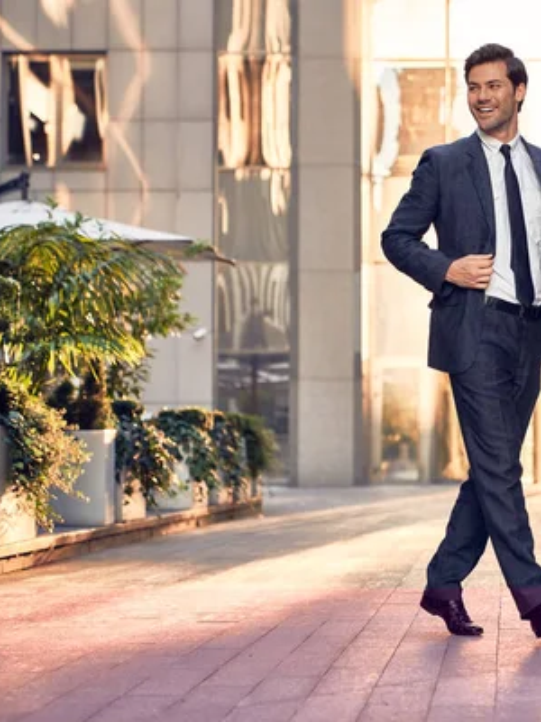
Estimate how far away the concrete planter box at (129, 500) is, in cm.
1358.6
